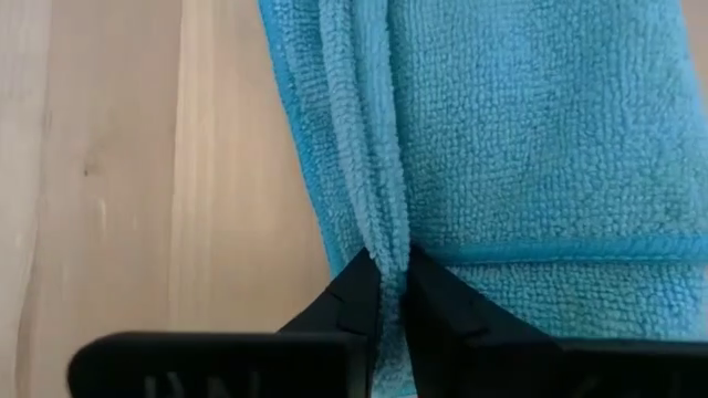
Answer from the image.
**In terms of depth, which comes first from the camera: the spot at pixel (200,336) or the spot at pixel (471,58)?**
The spot at pixel (200,336)

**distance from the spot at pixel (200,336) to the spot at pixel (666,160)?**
11.5 cm

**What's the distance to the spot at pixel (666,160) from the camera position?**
9.3 cm

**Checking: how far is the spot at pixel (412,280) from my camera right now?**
8.3 cm

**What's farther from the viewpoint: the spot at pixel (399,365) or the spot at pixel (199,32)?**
The spot at pixel (199,32)

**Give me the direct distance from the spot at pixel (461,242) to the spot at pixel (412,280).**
2.5 cm

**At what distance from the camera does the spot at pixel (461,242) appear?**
10.0 cm

